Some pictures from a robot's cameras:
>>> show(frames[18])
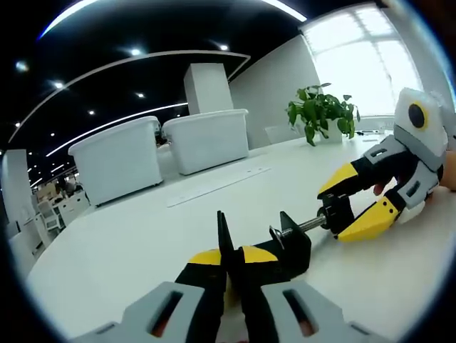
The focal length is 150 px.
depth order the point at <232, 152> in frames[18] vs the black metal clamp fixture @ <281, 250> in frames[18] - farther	the point at <232, 152> in frames[18]
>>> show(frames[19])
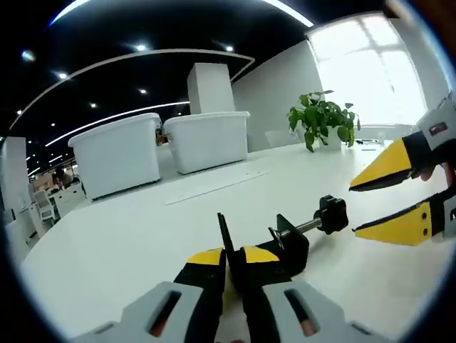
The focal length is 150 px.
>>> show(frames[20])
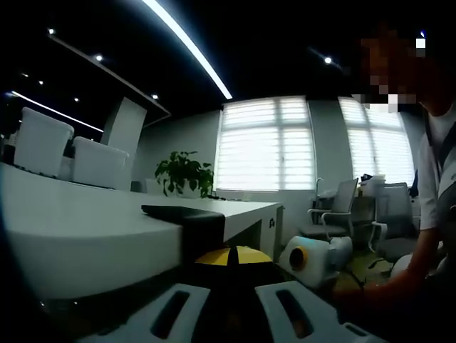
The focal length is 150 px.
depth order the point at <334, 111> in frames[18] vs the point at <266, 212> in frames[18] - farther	the point at <334, 111> in frames[18]
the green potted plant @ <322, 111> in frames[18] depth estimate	56 centimeters
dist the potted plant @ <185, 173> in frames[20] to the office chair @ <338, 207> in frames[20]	150 centimeters
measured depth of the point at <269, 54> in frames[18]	246 centimeters
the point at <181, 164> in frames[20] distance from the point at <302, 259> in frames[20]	93 centimeters
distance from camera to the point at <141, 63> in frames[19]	215 centimeters
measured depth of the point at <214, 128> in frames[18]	62 centimeters
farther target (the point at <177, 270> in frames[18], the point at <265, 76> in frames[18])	the point at <265, 76> in frames[18]
